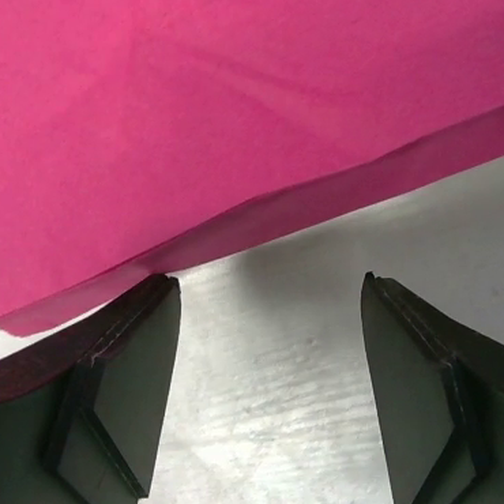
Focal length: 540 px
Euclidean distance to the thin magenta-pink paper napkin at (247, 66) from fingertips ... 6 cm
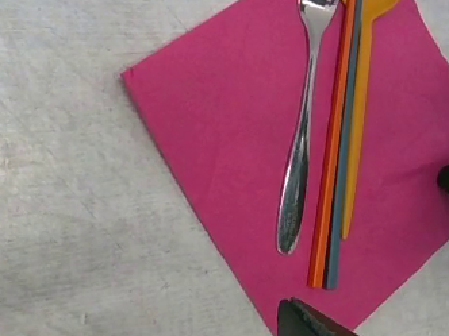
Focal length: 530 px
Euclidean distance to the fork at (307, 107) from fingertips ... 21 cm
